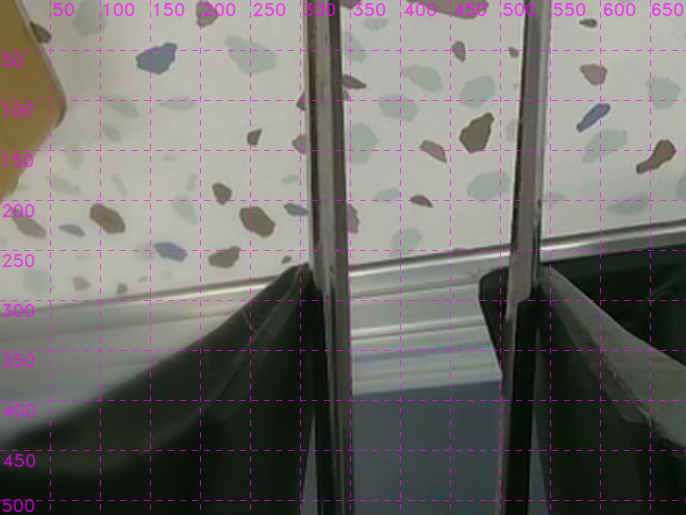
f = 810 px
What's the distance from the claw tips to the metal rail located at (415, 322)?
10.1 inches

